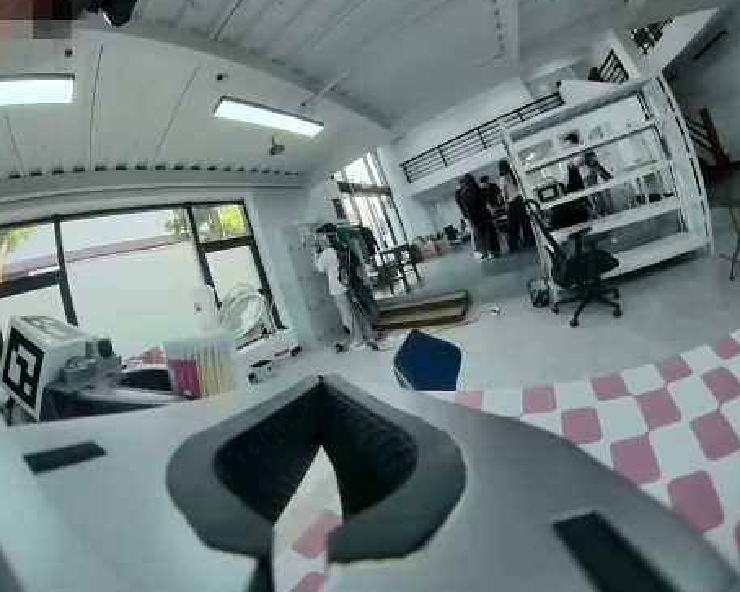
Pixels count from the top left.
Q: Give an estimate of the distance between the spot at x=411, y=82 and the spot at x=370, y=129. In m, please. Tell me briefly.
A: roughly 0.97m
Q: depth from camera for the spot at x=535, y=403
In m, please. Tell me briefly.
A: I'd say 0.44m.
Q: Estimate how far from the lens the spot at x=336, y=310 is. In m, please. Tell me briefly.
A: It's 3.70m away.
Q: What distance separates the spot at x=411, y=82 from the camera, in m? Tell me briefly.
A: 2.34m.
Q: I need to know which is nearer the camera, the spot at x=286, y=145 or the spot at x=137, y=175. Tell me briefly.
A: The spot at x=137, y=175 is closer.
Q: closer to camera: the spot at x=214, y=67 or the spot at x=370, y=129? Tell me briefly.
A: The spot at x=214, y=67 is in front.
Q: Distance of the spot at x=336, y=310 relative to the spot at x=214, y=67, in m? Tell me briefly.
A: They're about 3.26m apart.
